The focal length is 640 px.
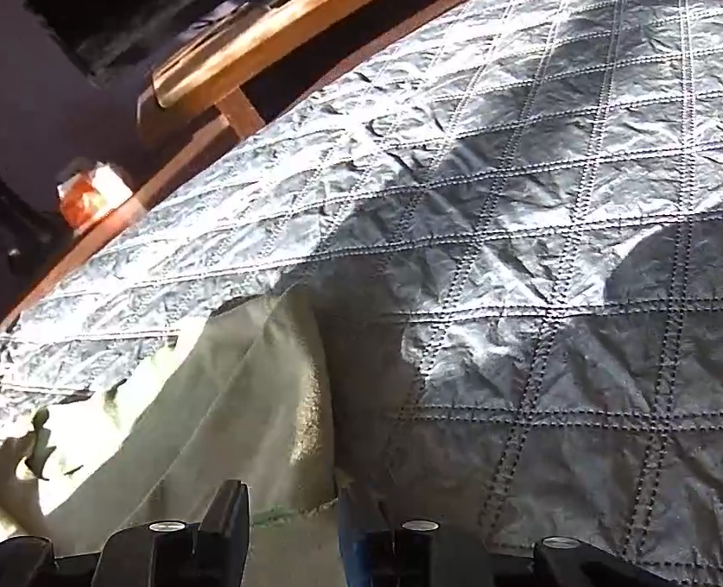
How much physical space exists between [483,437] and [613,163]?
157 millimetres

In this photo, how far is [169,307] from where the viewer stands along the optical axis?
42.1 cm

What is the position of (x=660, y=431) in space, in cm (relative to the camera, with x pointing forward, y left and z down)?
(18.9, -9.7, 4.2)

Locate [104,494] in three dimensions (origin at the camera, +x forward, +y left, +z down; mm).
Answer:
(296, 129, 100)

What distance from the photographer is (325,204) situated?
0.408 meters

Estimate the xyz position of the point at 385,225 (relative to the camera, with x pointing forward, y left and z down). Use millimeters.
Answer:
(357, -14, -38)

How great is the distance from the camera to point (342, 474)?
0.777 ft

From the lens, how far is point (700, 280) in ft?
0.727

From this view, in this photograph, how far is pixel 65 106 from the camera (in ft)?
3.957

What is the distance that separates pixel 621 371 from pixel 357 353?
0.122 m

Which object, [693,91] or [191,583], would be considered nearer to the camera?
[191,583]

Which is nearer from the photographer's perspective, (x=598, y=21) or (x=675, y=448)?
(x=675, y=448)

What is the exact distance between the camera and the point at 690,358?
201 millimetres

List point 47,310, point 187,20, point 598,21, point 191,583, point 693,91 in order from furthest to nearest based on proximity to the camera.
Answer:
point 187,20
point 47,310
point 598,21
point 693,91
point 191,583

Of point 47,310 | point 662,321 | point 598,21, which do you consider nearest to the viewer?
point 662,321

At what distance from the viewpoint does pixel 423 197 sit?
0.357 m

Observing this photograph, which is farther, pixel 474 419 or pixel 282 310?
pixel 282 310

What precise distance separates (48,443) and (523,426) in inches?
11.98

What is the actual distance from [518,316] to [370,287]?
0.088 meters

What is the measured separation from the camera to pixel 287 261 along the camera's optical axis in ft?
1.255

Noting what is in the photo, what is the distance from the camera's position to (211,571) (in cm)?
9.1

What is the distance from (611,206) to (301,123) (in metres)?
0.315

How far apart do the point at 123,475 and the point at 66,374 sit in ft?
0.568
